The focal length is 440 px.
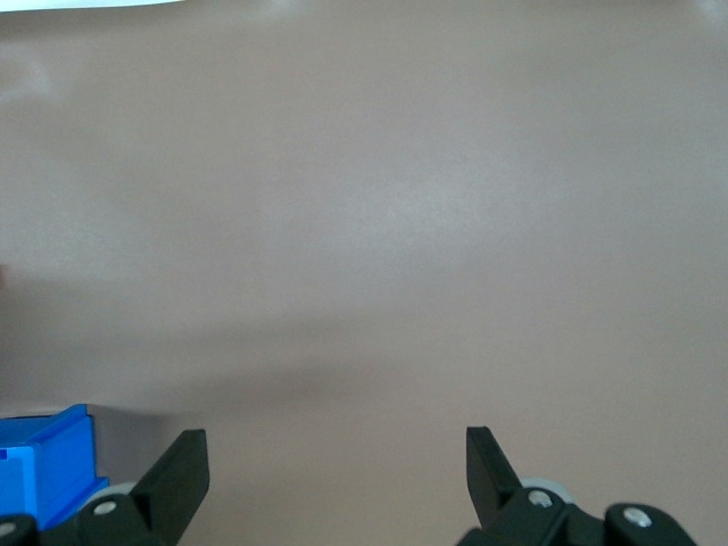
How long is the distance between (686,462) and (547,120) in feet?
1.880

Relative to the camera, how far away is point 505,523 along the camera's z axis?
9.8cm

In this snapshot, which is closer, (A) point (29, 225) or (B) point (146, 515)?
(B) point (146, 515)

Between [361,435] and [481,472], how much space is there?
0.576 m

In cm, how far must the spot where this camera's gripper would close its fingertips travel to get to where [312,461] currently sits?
56.2

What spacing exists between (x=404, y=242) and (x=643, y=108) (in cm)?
41.1

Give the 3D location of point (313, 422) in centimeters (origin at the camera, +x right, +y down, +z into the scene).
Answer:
(-8.2, 22.5, 67.0)

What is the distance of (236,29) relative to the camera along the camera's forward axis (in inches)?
25.12

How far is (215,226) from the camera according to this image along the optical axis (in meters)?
0.652

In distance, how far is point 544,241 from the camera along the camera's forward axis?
2.168ft

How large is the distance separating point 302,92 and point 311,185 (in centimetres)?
13.7

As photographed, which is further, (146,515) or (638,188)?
(638,188)

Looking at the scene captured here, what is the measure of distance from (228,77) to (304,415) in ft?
1.692

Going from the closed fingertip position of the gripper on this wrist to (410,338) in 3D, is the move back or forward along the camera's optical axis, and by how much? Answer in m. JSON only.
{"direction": "forward", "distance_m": 0.502}

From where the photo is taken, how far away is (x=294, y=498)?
67.5cm

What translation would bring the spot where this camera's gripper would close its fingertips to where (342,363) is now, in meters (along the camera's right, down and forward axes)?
(-0.025, 0.074, 0.502)

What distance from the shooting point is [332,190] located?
65.2 centimetres

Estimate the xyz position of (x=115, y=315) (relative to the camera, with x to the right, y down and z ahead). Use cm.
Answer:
(-37.8, 6.1, 65.7)

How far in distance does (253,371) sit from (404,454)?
26.4 cm

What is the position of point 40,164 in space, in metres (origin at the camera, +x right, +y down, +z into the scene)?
(-0.482, -0.163, 0.644)

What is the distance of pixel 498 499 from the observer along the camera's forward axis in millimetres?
114

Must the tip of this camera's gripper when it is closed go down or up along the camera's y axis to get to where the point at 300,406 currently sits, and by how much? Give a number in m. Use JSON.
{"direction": "down", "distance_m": 0.141}

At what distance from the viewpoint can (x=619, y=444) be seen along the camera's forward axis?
678 mm

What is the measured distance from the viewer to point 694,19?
2.123ft
